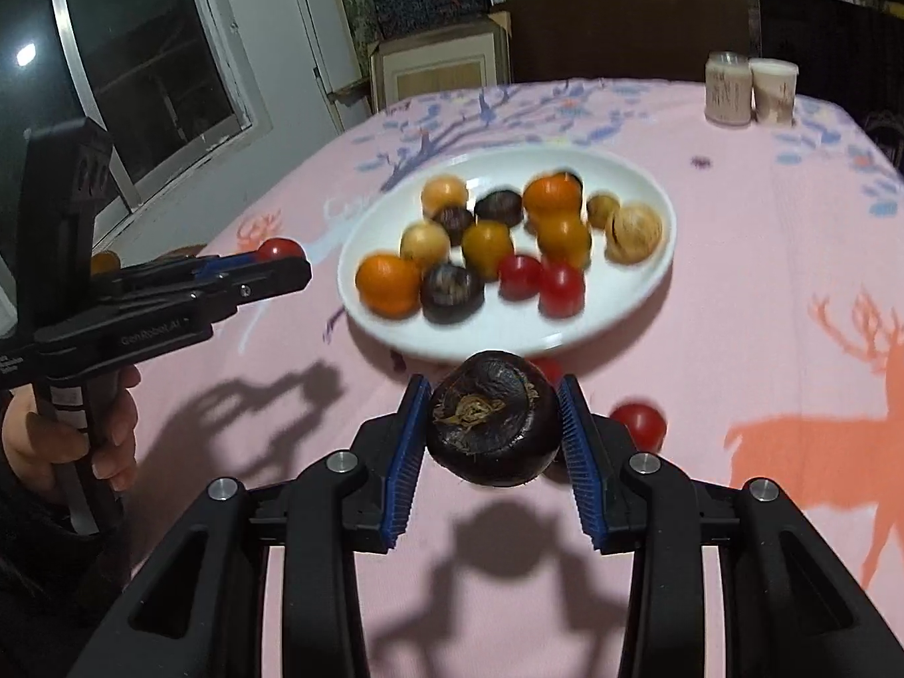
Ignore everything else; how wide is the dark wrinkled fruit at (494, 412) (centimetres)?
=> 3.5
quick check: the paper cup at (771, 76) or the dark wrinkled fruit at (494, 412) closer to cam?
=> dark wrinkled fruit
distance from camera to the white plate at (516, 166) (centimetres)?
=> 39.1
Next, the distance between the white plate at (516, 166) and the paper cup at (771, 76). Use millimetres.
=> 358
